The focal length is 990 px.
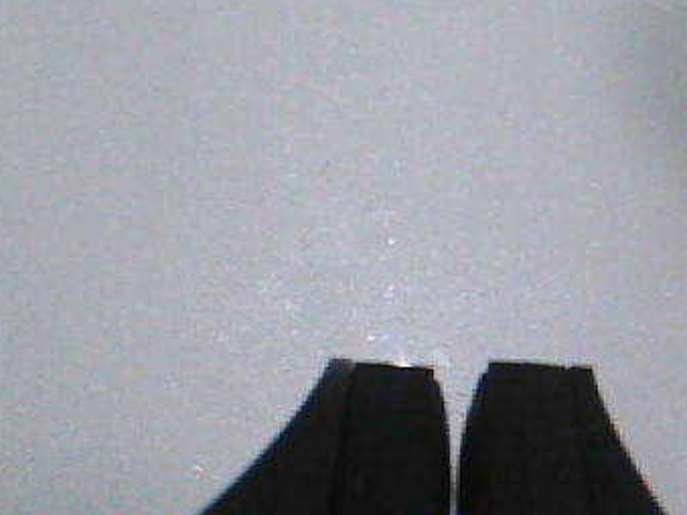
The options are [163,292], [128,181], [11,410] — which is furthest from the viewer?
[128,181]

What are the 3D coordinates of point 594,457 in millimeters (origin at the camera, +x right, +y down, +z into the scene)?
(24, 19, 95)

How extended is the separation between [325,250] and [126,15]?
19.2 centimetres

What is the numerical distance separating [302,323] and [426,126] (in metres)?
0.119

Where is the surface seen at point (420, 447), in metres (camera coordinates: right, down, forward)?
(0.008, 0.018, 0.097)

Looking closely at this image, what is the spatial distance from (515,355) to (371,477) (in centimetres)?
28.5

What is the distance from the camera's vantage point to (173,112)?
46.9 centimetres

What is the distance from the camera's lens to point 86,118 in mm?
471

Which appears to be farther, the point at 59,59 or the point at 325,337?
the point at 59,59

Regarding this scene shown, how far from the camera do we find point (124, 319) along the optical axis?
396mm

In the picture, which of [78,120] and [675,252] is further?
[78,120]

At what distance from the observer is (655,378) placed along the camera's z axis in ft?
1.178

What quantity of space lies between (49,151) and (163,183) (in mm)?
57

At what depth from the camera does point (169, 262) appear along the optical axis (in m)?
0.413

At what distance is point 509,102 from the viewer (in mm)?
458

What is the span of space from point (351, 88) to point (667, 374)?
0.204 m

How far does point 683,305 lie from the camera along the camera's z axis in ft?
1.238

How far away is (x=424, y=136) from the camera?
447 mm

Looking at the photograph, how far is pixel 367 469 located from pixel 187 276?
32.0 centimetres

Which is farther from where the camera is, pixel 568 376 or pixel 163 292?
pixel 163 292

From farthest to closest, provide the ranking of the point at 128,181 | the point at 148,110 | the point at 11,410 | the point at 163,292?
the point at 148,110, the point at 128,181, the point at 163,292, the point at 11,410

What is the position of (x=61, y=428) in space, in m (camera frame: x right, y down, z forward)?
(-0.098, 0.060, 0.368)

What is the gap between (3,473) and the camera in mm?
359
